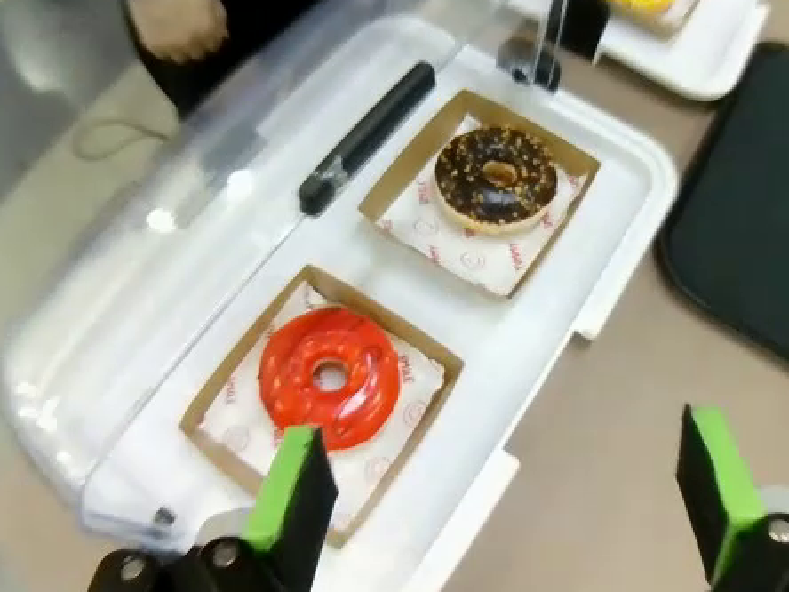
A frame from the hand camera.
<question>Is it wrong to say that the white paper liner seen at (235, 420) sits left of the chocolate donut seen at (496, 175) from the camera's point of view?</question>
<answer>no</answer>
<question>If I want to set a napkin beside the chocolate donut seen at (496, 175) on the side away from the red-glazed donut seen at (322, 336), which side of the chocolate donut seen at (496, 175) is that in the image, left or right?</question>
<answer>right</answer>
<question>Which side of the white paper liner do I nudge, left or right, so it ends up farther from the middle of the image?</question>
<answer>right</answer>
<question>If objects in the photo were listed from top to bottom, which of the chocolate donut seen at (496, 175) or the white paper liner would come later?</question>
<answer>the white paper liner</answer>
